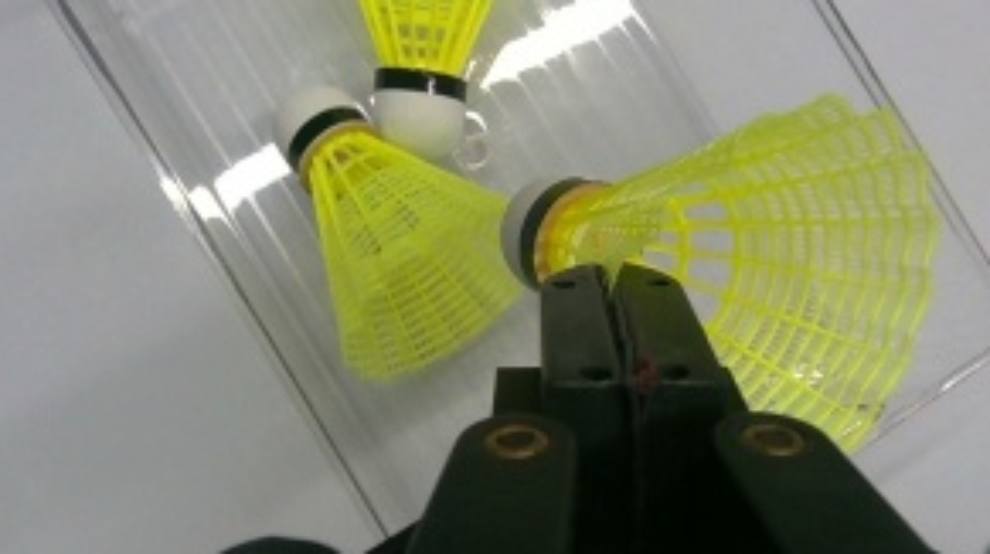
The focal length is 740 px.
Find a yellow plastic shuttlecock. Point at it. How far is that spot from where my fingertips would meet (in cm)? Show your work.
Where the fingertips would meet: pixel (597, 342), depth ≈ 10.8 cm
Yellow plastic shuttlecock: pixel (423, 283), depth ≈ 22.2 cm
Forward = object depth - fingertip depth = 22.2 - 10.8 = 11.4 cm
Right of the fingertips ≈ -4.7 cm
Down from the fingertips ≈ -2.3 cm
Total distance = √(forward² + right² + down²) = √(11.4² + (-4.7)² + (-2.3)²) = 12.5 cm
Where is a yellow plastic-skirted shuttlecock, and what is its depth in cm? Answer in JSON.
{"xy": [426, 5], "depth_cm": 20.4}
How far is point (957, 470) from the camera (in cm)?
26.0
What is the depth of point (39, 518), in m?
0.208
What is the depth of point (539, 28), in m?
0.244
